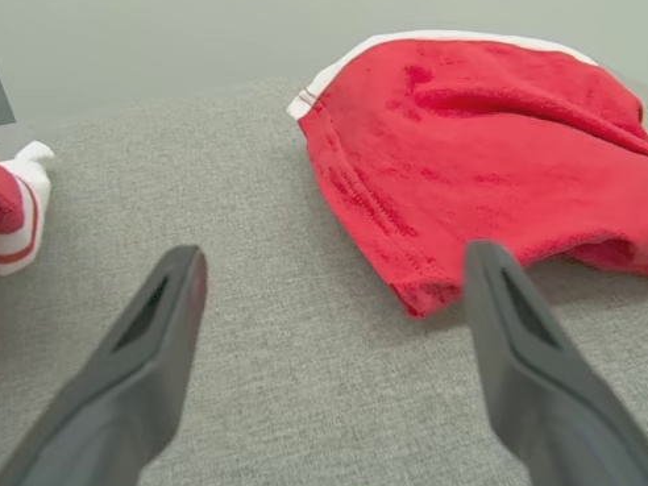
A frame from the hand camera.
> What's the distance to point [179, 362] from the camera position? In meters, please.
0.091
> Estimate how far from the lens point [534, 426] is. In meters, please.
0.080
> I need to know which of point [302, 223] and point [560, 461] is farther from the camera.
point [302, 223]
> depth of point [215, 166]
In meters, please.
0.350
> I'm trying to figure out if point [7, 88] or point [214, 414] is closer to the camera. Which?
point [214, 414]
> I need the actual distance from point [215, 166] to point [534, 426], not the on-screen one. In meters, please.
0.290
